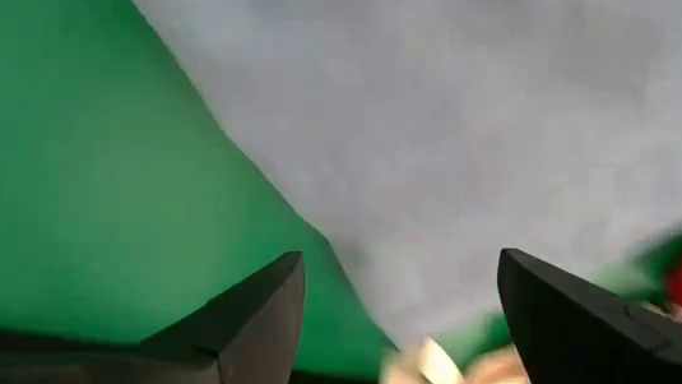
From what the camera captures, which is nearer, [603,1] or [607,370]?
[607,370]

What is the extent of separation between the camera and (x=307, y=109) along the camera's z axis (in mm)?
165

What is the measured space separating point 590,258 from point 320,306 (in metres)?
0.157

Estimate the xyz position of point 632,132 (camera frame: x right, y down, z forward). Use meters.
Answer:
(0.135, -0.028, 0.182)

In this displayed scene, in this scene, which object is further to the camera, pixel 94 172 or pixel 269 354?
pixel 94 172

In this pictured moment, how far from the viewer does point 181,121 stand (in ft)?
0.509

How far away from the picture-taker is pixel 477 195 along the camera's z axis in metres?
0.200

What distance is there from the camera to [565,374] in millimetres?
76

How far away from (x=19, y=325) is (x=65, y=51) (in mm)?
125

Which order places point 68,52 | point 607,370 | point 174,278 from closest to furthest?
1. point 607,370
2. point 68,52
3. point 174,278

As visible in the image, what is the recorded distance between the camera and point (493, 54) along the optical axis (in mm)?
154

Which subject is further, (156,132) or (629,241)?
(629,241)

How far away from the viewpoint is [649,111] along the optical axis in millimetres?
175

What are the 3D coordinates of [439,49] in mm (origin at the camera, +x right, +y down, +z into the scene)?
(36, -52, 151)

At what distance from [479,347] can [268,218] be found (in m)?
0.234

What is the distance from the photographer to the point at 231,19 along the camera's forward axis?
14.0cm

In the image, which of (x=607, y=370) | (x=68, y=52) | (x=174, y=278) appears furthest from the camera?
(x=174, y=278)

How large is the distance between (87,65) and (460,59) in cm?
12.7

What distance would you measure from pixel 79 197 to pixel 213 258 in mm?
59

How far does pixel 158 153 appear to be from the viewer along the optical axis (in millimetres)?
159

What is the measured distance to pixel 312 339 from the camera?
25.2 centimetres

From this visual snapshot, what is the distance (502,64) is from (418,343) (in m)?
0.201

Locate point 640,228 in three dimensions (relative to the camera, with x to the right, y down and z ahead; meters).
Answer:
(0.164, 0.020, 0.214)
